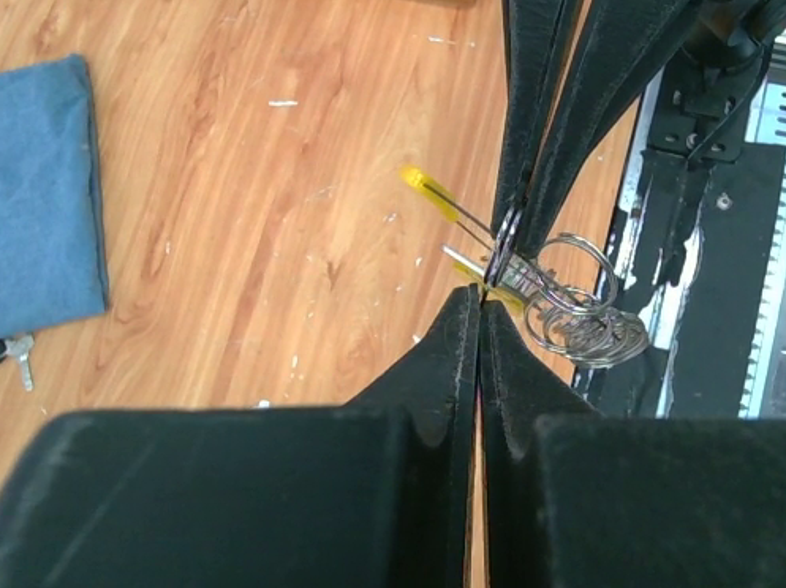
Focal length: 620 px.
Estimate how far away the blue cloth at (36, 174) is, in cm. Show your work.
Physical size ~ 23.3 cm
Edges: (36, 65), (36, 329)
Size in the image = 329 - 65 = 264 px
Distance = focal length * physical size / size in the image = 620 * 23.3 / 264 = 54.7 cm
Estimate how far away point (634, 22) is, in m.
0.111
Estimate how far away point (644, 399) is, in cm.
44.9
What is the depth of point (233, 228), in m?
0.518
